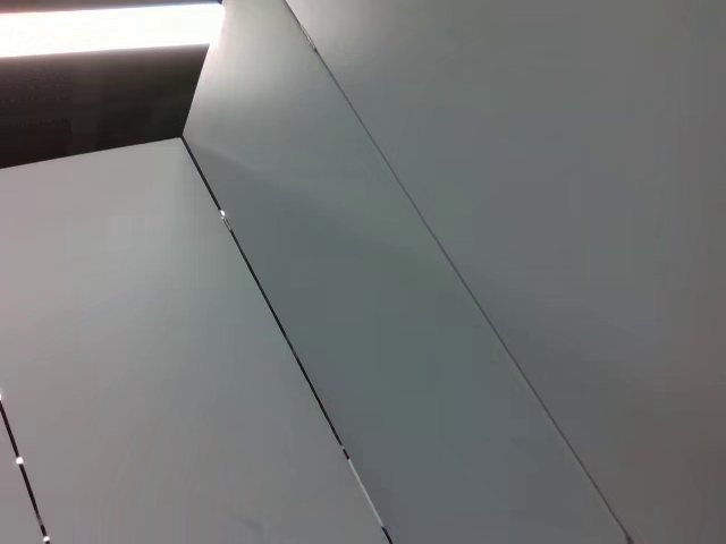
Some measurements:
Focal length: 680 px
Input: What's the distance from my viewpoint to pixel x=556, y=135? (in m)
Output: 0.59m.
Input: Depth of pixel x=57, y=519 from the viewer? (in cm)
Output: 85cm.
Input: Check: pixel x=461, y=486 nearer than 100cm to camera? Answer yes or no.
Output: Yes.
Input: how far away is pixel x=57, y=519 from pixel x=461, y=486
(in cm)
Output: 50cm.
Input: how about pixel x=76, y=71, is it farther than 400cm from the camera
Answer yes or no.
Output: No.
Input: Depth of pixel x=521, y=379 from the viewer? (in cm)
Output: 71cm.
